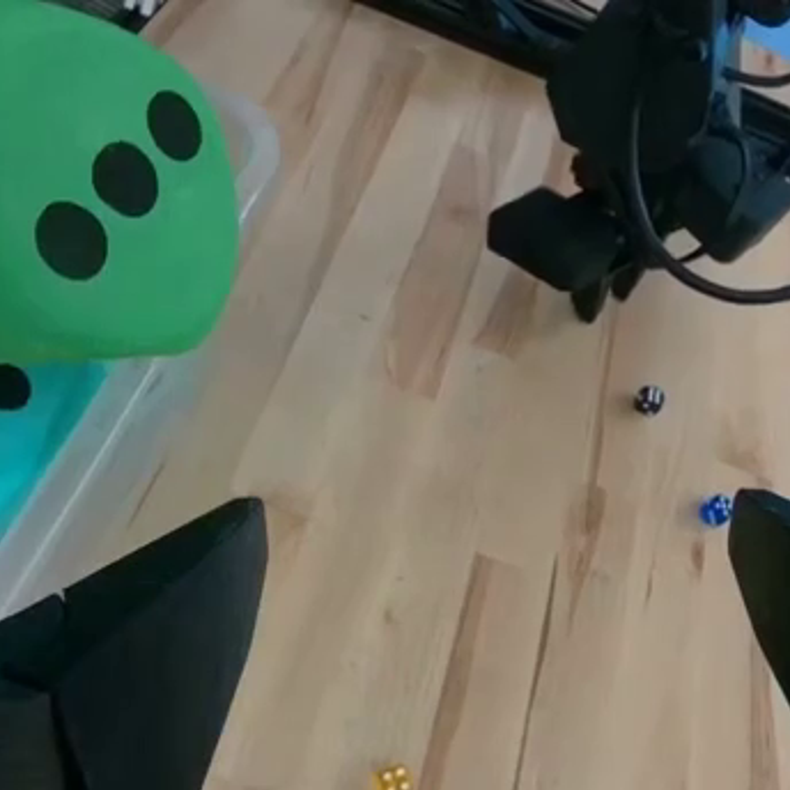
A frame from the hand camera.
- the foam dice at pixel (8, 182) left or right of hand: left
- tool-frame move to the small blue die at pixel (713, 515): 5.8 inches to the right / 6.2 inches down / 11.6 inches forward
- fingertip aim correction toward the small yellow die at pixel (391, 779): 1.4 inches to the left / 8.4 inches down
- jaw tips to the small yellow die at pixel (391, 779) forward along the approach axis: 6.1 inches
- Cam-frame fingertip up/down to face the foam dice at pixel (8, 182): up
